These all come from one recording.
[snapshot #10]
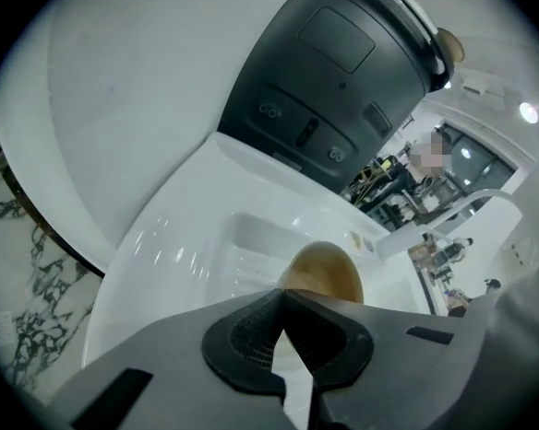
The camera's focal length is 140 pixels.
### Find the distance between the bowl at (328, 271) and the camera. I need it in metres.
0.142 m from the camera.

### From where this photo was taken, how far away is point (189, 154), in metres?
I'd estimate 0.155 m.

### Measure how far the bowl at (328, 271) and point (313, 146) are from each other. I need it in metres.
0.349 m or so.

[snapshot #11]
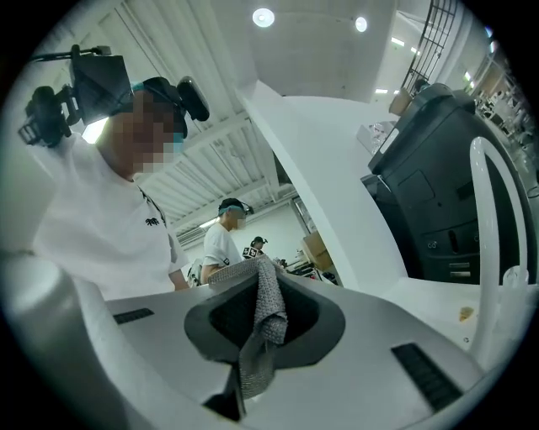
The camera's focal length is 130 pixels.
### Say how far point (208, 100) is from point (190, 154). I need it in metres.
The distance is about 0.739 m.

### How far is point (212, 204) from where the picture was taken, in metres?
Approximately 3.092 m.

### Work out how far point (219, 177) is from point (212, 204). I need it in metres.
That's roughly 0.935 m.

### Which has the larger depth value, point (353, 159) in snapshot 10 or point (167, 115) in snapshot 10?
Point (353, 159) in snapshot 10 is the farther one.

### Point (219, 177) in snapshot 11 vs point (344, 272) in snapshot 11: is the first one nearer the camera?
No

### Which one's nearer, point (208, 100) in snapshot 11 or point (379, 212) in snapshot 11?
Going with point (379, 212) in snapshot 11.

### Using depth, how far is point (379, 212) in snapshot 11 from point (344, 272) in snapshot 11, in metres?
Best guess: 0.304 m.

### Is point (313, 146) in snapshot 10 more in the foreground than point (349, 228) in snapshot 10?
No

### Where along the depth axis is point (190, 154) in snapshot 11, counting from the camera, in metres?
1.511 m from the camera.

